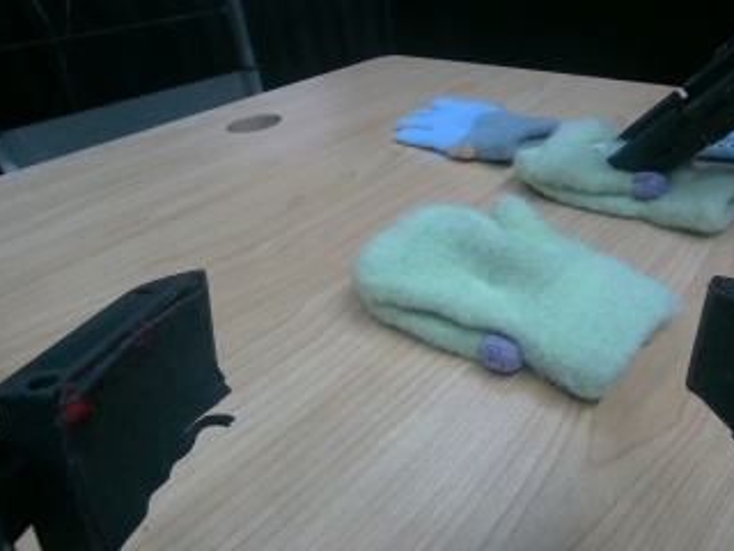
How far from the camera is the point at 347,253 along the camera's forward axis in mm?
251

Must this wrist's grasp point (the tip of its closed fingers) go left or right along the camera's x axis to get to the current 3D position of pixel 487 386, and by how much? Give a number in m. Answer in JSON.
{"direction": "right", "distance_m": 0.023}

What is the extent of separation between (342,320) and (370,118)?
267 millimetres

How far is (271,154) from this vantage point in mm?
383

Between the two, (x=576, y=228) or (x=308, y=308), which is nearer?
(x=308, y=308)

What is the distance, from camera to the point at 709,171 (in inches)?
9.40

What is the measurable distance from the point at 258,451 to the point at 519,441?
8.2 centimetres

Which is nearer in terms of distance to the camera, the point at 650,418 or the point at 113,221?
the point at 650,418

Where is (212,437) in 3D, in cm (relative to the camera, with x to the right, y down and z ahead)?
(-5.0, 5.3, 16.7)

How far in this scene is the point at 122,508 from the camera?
69mm

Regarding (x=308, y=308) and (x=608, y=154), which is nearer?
(x=308, y=308)

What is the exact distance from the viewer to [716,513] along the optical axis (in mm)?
122

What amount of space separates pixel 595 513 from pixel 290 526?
0.270 ft

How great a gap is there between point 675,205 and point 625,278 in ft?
0.27

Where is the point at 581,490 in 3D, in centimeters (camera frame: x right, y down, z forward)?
(5.9, 5.9, 13.3)

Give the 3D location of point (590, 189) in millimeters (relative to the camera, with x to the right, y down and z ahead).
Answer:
(117, -45, 251)

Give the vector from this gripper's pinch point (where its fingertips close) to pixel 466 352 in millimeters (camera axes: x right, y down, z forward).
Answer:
(18, 20, 66)

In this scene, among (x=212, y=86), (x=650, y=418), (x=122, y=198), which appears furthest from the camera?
(x=212, y=86)

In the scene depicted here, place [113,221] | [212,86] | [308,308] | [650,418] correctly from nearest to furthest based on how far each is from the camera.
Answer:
[650,418], [308,308], [113,221], [212,86]

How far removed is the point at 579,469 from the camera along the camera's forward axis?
0.452 ft

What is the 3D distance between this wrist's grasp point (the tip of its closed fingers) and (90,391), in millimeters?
72

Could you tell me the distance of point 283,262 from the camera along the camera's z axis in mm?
252

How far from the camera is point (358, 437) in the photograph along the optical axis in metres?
0.16

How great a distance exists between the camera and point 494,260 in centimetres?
19.1

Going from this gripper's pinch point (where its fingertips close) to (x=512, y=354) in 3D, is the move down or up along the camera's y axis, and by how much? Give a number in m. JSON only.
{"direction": "down", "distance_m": 0.019}

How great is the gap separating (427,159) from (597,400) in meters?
0.22

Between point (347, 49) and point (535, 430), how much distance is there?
1.30m
